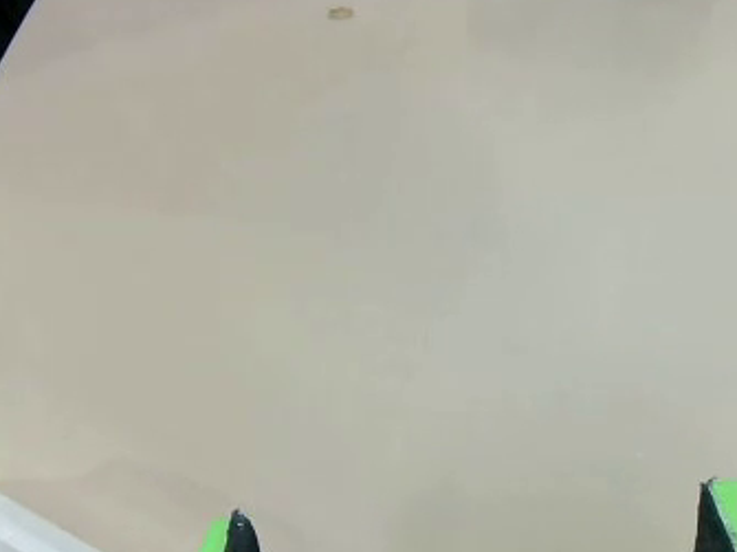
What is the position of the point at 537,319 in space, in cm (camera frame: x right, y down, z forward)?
(9.6, 2.5, 44.5)

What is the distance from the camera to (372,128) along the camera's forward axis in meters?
0.48

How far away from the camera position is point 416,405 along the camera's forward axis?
448 mm

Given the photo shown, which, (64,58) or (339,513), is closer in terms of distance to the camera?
(339,513)

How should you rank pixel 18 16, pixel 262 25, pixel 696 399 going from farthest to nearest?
pixel 18 16 → pixel 262 25 → pixel 696 399

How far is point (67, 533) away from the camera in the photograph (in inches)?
18.47

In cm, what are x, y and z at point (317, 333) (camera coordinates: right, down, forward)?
(-3.0, 3.3, 46.7)

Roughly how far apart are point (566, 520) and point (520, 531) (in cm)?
2.7

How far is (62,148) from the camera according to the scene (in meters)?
0.52

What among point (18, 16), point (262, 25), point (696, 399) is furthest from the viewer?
point (18, 16)

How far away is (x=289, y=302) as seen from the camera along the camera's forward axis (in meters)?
0.47

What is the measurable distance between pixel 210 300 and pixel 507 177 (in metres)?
0.19

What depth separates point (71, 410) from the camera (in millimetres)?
485

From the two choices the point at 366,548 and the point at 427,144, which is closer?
the point at 366,548

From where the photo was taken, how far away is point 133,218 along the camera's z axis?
50.2cm

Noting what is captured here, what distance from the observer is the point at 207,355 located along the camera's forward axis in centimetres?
47.6

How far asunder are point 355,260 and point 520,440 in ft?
0.47

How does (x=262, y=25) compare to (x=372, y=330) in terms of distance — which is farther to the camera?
(x=262, y=25)

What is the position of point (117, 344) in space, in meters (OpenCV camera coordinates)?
(-0.159, 0.042, 0.488)

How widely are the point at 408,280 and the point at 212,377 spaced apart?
5.17 inches

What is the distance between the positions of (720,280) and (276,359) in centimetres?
26.5

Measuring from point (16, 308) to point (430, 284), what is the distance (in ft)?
0.92

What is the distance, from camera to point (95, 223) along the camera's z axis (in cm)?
50.7
